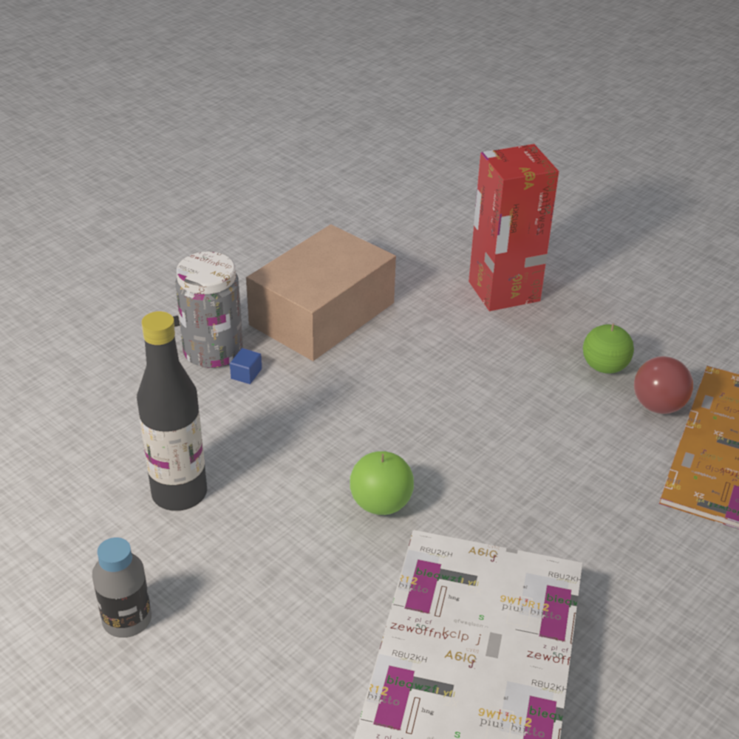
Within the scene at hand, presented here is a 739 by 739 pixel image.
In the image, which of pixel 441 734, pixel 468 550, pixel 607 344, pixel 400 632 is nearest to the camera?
pixel 441 734

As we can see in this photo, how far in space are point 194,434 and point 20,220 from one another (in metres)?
0.630

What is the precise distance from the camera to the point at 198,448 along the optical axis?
117.1cm

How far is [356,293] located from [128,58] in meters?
0.873

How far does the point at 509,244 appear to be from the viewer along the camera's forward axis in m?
1.419

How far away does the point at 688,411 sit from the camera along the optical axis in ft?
4.396

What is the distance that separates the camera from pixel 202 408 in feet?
4.360

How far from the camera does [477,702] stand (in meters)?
0.995

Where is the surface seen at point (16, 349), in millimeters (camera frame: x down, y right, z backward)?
(-24, -433, -1403)

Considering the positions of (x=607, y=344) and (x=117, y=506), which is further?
(x=607, y=344)

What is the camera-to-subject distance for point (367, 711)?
0.986 m

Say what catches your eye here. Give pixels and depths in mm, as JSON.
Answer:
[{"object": "bottle", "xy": [121, 589], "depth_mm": 1038}, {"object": "box", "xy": [512, 225], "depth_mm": 1401}]

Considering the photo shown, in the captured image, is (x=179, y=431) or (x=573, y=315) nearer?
(x=179, y=431)

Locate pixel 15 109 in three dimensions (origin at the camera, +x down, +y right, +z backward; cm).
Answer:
(-42.7, -58.0, -187.4)

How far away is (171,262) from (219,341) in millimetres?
245

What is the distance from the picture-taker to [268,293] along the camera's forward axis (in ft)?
4.545

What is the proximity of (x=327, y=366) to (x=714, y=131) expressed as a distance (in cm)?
86.2

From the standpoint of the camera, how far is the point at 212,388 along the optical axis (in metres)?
1.356
